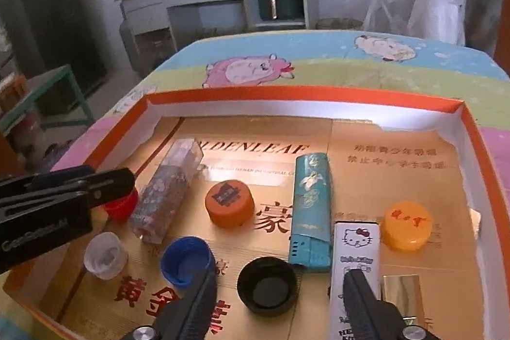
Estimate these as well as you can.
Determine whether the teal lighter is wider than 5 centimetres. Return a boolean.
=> False
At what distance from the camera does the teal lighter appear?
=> 15.9 centimetres
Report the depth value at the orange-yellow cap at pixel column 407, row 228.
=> 15.4 centimetres
